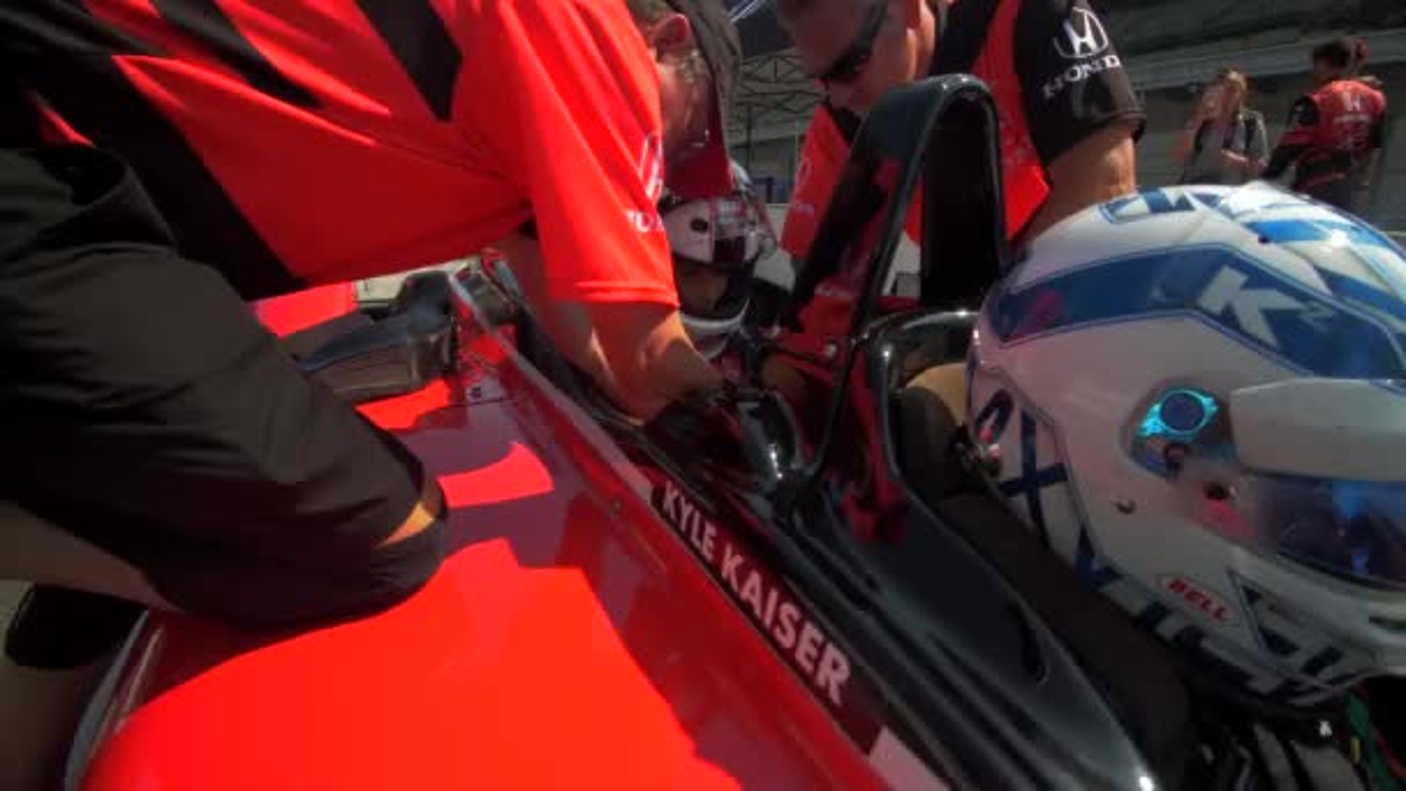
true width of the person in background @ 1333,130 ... 0.4 meters
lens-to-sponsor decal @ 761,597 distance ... 0.9 meters
